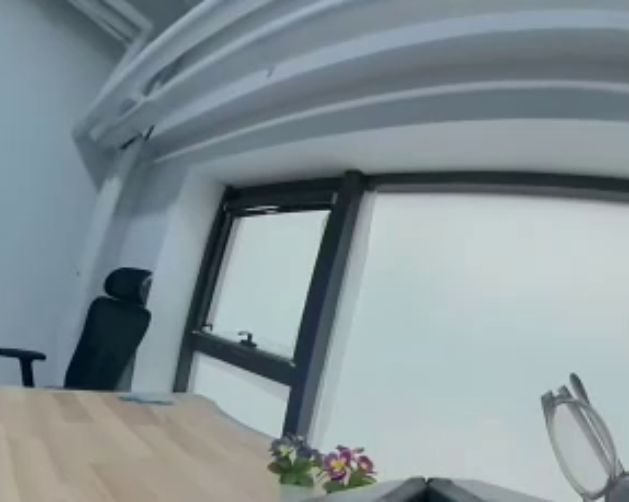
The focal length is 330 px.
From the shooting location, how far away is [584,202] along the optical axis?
89.8 cm

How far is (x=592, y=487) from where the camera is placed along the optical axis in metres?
0.109

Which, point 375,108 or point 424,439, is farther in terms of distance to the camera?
point 375,108

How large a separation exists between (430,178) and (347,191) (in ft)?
1.177

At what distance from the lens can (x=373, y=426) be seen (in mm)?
1101

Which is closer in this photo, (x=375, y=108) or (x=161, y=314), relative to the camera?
(x=375, y=108)

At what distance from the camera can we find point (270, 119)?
1578 mm

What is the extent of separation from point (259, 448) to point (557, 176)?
1281 millimetres

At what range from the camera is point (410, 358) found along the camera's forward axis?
1.103 metres

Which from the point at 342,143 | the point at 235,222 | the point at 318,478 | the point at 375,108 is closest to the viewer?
the point at 318,478

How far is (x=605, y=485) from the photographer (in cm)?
10.3

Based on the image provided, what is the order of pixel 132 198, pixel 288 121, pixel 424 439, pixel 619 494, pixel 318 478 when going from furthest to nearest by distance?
pixel 132 198
pixel 288 121
pixel 424 439
pixel 318 478
pixel 619 494

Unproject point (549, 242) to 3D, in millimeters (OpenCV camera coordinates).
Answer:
(768, -61, 932)

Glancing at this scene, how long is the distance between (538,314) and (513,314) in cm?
8.0

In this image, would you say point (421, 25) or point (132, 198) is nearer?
point (421, 25)

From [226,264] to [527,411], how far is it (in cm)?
168.2

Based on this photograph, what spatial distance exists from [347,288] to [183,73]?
1.242 metres

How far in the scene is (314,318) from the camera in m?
1.302

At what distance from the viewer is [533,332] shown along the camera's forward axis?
2.831 ft

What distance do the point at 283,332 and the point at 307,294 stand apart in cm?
26.0

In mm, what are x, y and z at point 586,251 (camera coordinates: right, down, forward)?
(859, -39, 842)

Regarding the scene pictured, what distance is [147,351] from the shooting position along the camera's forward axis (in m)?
1.712

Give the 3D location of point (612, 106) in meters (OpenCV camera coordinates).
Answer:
(0.751, -0.445, 0.650)
